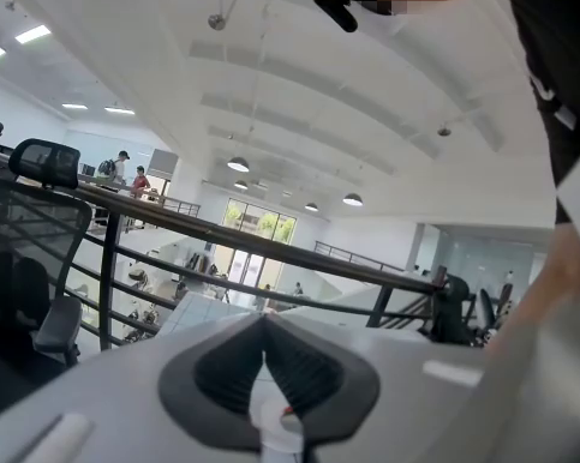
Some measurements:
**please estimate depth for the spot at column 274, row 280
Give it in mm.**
~6249 mm

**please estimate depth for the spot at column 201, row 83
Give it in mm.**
~2816 mm

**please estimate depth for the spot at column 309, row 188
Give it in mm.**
~6449 mm

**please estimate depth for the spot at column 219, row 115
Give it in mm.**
~3795 mm

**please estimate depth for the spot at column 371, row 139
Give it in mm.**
~3748 mm

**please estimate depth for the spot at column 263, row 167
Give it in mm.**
~5919 mm

